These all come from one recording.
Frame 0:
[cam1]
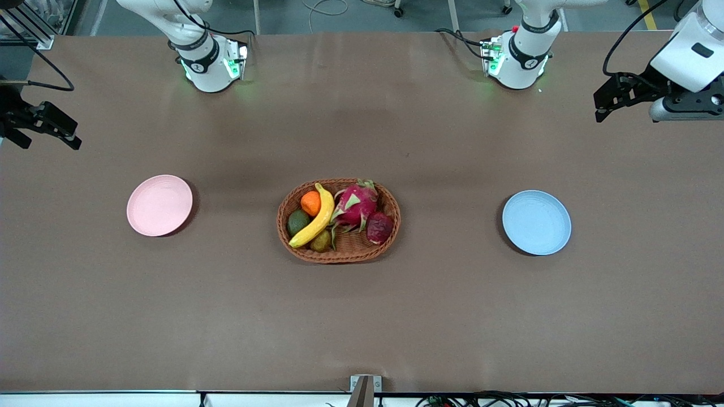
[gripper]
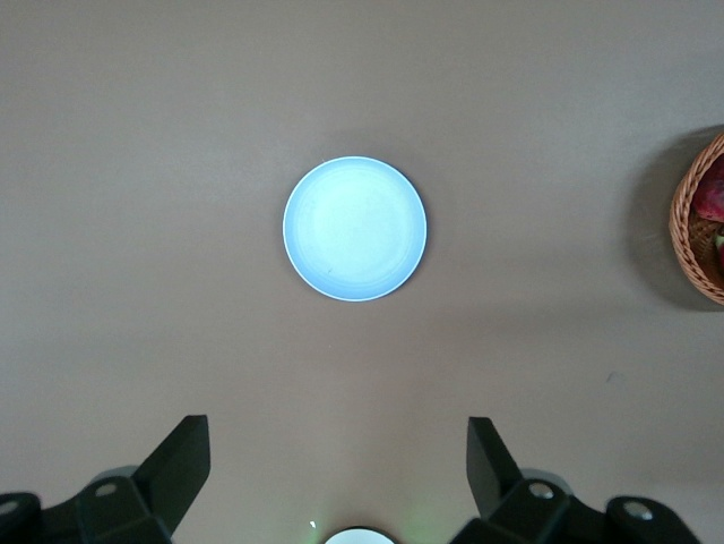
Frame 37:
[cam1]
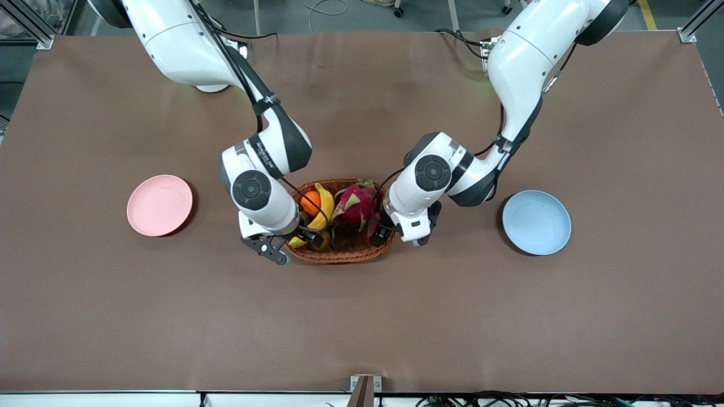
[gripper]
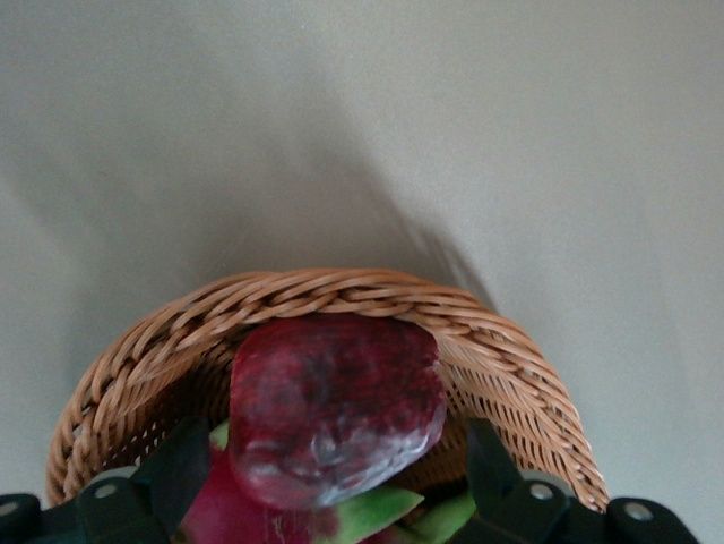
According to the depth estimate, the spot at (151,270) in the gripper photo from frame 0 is 0.664 metres from the camera.
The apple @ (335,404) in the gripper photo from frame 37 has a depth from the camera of 0.150 metres.
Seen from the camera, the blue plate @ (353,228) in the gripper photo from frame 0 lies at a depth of 0.623 metres.
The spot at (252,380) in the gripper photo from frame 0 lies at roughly 0.683 metres from the camera.
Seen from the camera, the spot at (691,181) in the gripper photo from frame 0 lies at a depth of 0.522 metres.
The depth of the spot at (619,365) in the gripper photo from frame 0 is 0.635 metres.
